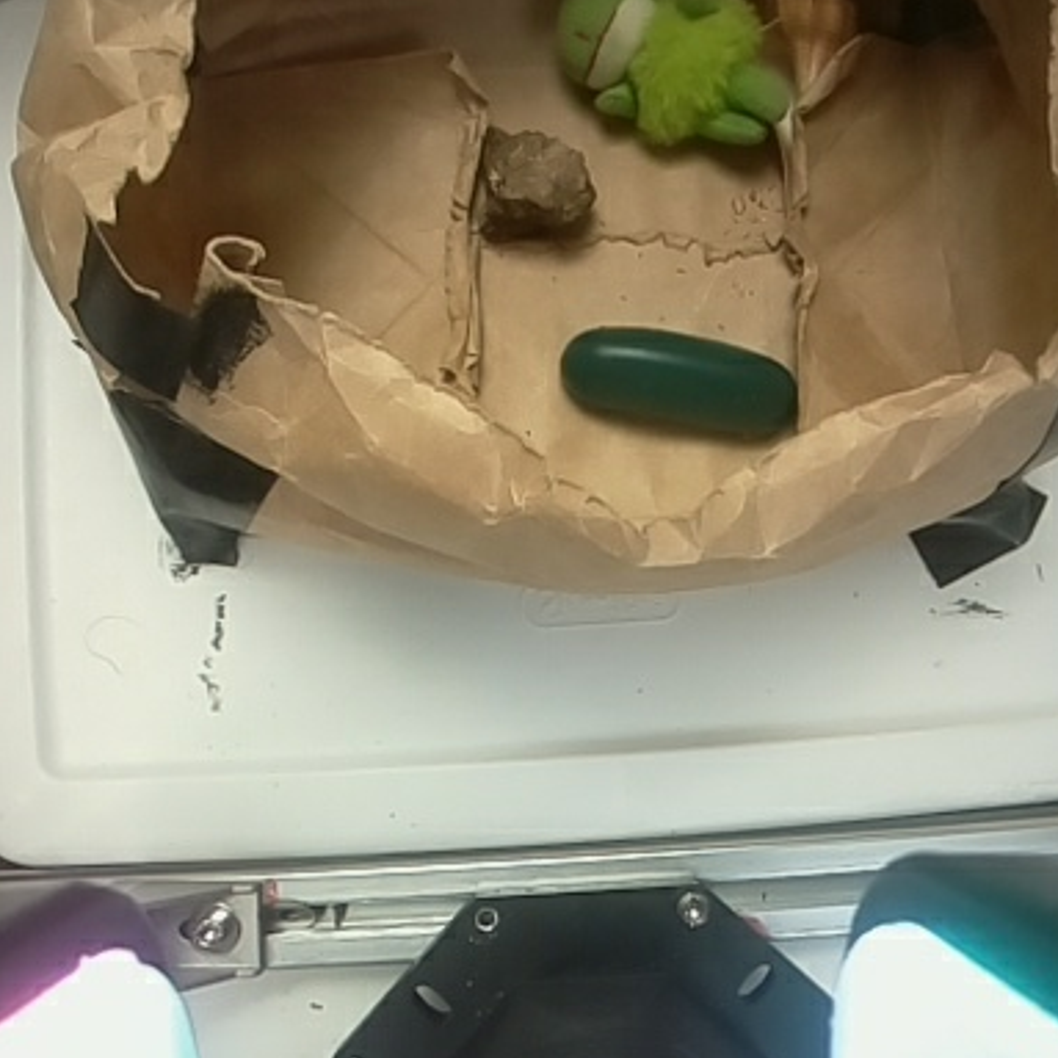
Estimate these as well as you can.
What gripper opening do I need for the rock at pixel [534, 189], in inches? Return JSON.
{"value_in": 1.4}
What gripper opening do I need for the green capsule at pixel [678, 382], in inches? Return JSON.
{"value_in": 1.2}
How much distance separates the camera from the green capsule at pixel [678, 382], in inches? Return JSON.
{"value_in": 10.8}
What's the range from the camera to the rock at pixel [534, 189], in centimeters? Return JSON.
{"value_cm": 28.1}
